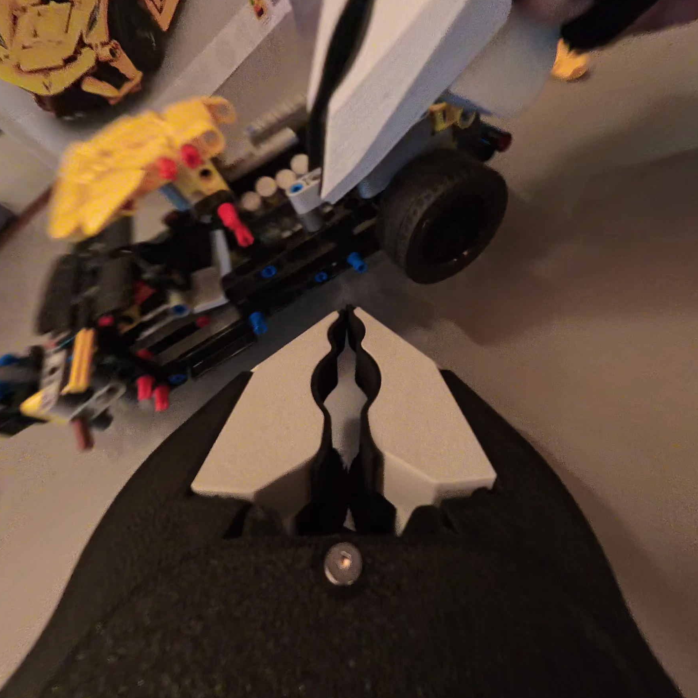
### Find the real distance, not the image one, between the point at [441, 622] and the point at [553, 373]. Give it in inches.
about 5.1 inches

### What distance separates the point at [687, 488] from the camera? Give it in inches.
about 4.7 inches

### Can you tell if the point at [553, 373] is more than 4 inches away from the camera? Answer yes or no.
yes

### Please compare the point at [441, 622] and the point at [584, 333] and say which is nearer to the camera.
the point at [441, 622]

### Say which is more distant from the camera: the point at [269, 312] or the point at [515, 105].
the point at [269, 312]

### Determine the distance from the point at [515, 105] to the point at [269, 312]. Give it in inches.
about 4.4 inches

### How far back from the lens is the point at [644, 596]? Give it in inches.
about 4.5 inches

